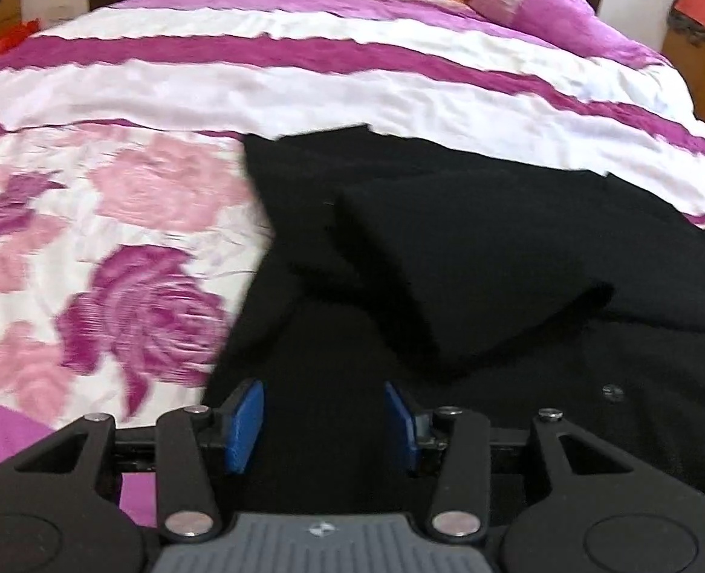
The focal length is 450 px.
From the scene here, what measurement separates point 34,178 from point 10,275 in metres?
0.11

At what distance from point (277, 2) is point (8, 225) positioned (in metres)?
0.94

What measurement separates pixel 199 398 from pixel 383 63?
51.3 cm

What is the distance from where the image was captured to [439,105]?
17.30 inches

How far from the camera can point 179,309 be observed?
21.0cm

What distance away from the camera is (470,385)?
0.20 meters

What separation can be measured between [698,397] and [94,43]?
86.8 centimetres

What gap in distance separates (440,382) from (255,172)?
18.6cm

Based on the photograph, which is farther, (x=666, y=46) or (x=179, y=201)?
(x=666, y=46)

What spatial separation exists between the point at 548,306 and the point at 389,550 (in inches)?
7.26

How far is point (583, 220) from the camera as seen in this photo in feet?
1.09

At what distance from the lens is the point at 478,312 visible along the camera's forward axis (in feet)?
0.68

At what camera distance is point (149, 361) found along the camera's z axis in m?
0.19

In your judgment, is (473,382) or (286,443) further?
(473,382)

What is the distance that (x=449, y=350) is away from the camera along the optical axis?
0.20 m

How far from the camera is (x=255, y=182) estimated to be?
28.9cm

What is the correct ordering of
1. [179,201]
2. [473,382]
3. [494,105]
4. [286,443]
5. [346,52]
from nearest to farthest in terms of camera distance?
[286,443] < [473,382] < [179,201] < [494,105] < [346,52]

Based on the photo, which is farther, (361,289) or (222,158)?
(222,158)

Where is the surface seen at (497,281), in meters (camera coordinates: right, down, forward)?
(0.072, -0.002, 0.216)

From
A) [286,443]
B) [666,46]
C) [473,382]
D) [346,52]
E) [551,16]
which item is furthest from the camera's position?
[666,46]

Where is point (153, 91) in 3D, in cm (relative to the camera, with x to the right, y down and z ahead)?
(-19.8, -19.7, 39.4)

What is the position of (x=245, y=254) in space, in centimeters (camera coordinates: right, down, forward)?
(-6.0, -1.8, 25.0)

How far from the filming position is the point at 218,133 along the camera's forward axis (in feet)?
1.15
